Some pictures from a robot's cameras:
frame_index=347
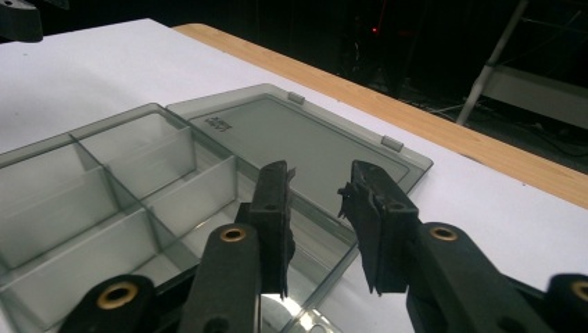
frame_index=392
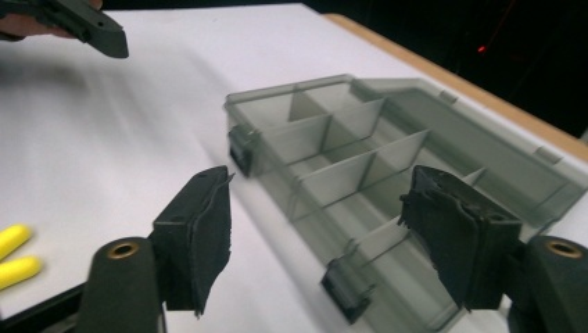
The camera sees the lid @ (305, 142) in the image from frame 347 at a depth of 11.4 inches.
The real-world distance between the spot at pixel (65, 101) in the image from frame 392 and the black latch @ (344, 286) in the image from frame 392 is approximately 11.0 inches.
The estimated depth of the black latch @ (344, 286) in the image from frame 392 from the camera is 5.8 inches.
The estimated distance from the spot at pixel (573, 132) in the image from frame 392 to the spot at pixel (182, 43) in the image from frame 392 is 79.2 inches.
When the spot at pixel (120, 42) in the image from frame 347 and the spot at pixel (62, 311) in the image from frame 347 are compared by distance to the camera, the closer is the spot at pixel (62, 311) in the image from frame 347.
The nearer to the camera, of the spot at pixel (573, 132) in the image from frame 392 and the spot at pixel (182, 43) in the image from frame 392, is the spot at pixel (182, 43) in the image from frame 392.
